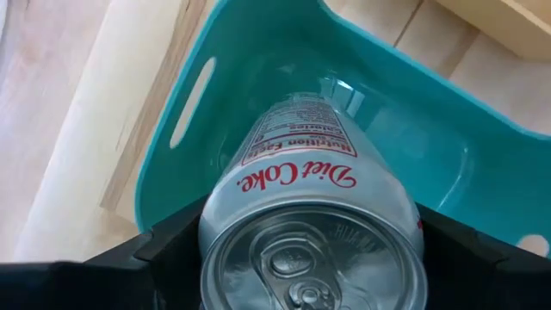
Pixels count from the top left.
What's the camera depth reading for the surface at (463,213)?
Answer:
19.4cm
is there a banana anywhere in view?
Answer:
no, there's no banana
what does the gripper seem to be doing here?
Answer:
it's holding a drink can over a teal plastic bin, either putting it in or lifting it out.
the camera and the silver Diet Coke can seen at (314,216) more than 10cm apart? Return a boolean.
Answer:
False
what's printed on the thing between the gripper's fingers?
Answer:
red diet coke lettering and nutrition facts
